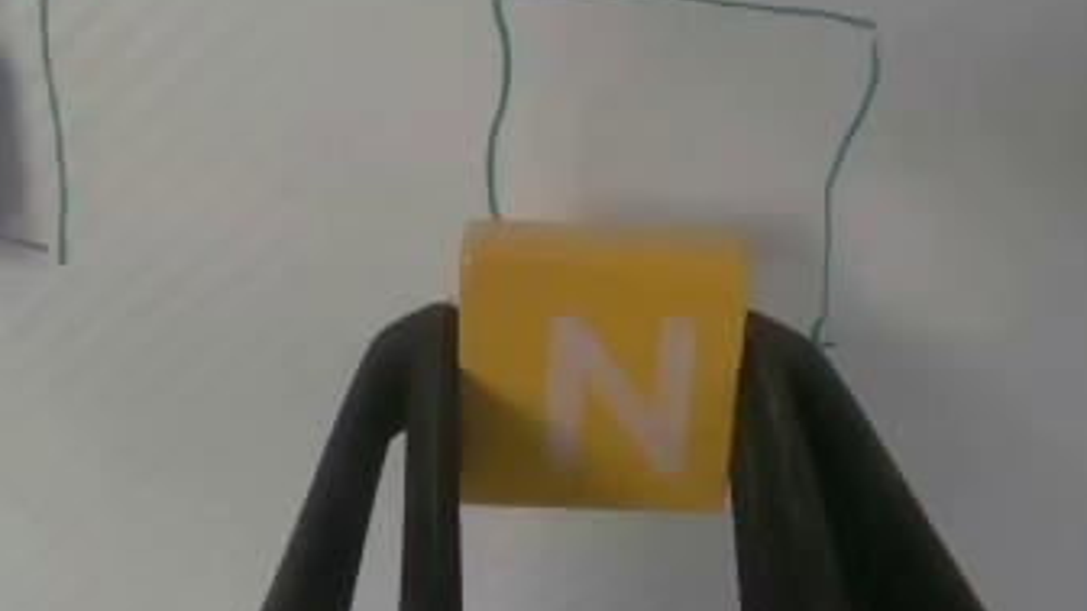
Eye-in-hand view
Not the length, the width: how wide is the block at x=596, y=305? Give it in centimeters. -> Roughly 3 cm.
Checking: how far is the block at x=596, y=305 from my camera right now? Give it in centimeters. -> Roughly 12 cm.
